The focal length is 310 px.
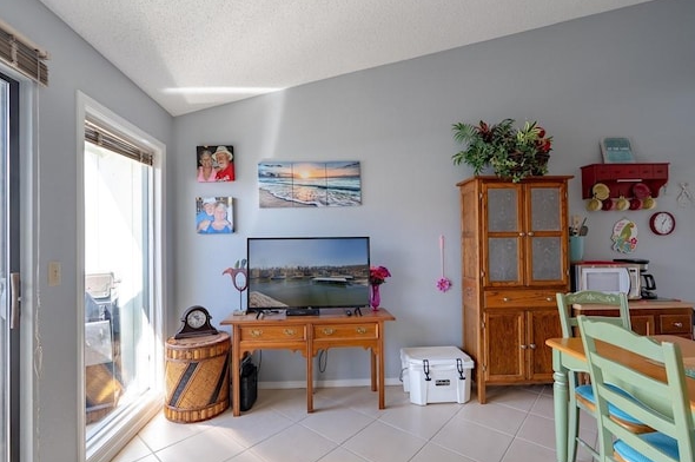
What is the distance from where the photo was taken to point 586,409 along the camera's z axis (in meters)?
1.63

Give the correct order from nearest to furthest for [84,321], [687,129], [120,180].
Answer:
[84,321] → [120,180] → [687,129]

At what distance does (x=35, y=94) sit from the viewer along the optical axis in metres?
1.41

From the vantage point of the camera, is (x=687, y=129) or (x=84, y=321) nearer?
(x=84, y=321)

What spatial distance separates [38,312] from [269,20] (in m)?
1.99

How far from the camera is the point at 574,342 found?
164 cm

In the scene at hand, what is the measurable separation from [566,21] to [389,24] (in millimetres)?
1947

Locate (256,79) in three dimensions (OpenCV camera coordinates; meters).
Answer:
(-0.77, -1.26, 2.62)

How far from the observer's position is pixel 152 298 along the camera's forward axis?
255 centimetres

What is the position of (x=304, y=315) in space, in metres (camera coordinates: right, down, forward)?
(-0.35, 0.67, 2.47)

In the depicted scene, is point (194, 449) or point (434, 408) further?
point (434, 408)

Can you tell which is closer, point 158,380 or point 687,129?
point 158,380

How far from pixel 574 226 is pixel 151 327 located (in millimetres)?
3834

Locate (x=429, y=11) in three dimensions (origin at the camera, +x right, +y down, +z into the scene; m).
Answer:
(0.58, -1.57, 2.29)

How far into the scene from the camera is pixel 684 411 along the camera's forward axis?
3.09ft

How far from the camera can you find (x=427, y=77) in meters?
2.99

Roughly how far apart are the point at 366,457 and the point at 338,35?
111 inches

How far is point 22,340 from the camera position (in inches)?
53.8

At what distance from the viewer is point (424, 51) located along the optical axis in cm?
289

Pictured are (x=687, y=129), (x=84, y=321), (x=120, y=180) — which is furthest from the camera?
(x=687, y=129)

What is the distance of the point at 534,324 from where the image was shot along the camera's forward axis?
8.43ft

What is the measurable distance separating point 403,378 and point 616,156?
282 cm

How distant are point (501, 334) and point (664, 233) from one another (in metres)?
1.99
